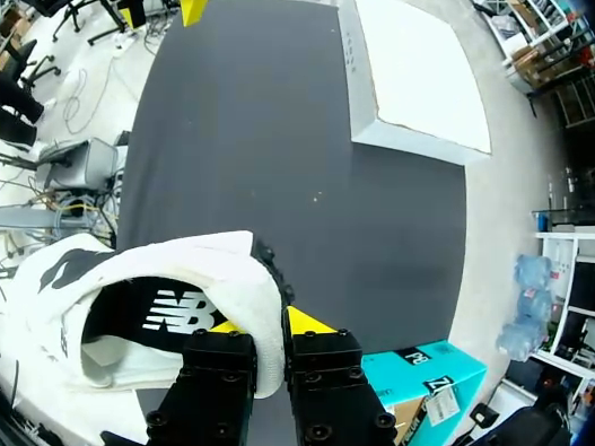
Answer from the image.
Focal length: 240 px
**Let me know the depth of the surface at (410, 331). Round it.**
42 centimetres

**Let me know the depth of the surface at (80, 177). Round it.**
69 centimetres

**Let me know the depth of the surface at (377, 102). Round it.**
31 centimetres

**Let me know the depth of the surface at (260, 62). Round it.**
38 centimetres

**Let me know the depth of the surface at (340, 53). Round it.**
41 centimetres

